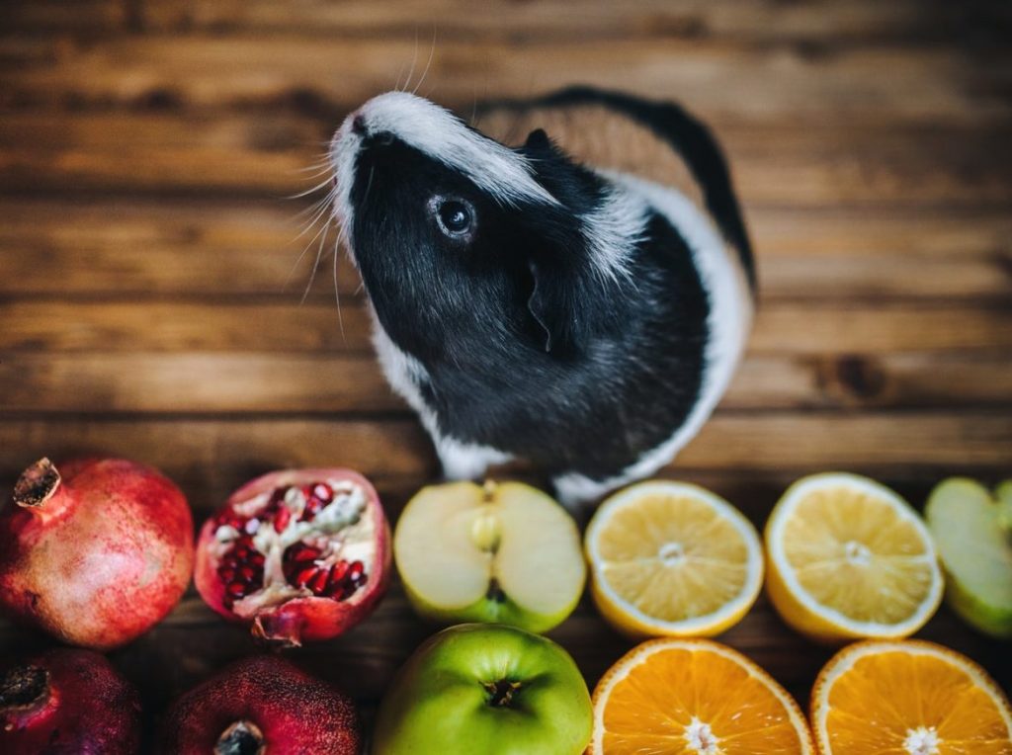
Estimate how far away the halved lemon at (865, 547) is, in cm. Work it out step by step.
Endpoints: (765, 570), (942, 571)
Actual span ≈ 6.9 cm
Span in pixels = √((942 - 765)² + (571 - 570)²) = 177 px
Focal length ≈ 1040 px
Depth = focal length · actual span / span in pixels = 1040 · 6.9 / 177 = 40.5 cm
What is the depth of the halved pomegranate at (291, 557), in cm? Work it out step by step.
Endpoints: (194, 560), (391, 560)
Actual span ≈ 7.5 cm
Span in pixels = 391 - 194 = 197 px
Depth = focal length · actual span / span in pixels = 1040 · 7.5 / 197 = 39.6 cm
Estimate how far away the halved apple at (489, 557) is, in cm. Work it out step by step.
Endpoints: (394, 559), (585, 560)
Actual span ≈ 7.3 cm
Span in pixels = √((585 - 394)² + (560 - 559)²) = 191 px
Depth = focal length · actual span / span in pixels = 1040 · 7.3 / 191 = 39.7 cm
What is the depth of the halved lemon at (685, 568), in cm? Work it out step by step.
Endpoints: (585, 556), (763, 556)
Actual span ≈ 6.9 cm
Span in pixels = 763 - 585 = 178 px
Depth = focal length · actual span / span in pixels = 1040 · 6.9 / 178 = 40.3 cm
